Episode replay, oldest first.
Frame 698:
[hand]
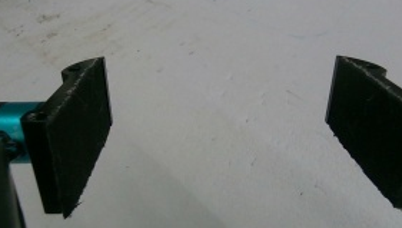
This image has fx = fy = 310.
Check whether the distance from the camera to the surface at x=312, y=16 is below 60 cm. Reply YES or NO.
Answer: YES
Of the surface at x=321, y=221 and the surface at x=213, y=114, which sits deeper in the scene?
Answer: the surface at x=213, y=114
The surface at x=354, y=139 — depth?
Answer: 9.8 cm
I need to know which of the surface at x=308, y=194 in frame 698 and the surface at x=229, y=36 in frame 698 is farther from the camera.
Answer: the surface at x=229, y=36 in frame 698
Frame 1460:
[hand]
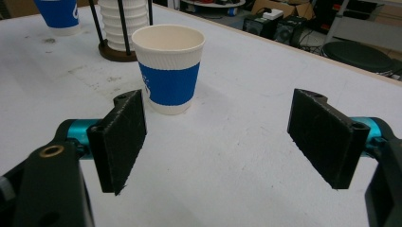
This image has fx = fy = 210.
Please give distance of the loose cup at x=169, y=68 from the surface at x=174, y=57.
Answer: 1.5 cm
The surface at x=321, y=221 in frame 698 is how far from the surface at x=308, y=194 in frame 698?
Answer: 1.5 cm
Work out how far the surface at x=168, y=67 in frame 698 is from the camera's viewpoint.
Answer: 24.4 cm
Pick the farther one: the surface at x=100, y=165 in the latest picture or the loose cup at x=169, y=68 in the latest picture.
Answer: the loose cup at x=169, y=68 in the latest picture
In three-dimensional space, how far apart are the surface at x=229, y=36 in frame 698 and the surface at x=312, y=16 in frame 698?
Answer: 9.0 cm
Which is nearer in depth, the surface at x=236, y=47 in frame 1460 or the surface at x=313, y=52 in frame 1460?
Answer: the surface at x=236, y=47 in frame 1460
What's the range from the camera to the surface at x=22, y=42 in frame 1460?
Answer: 39.6 cm
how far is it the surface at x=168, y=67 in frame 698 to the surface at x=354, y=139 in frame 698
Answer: 16.9 cm
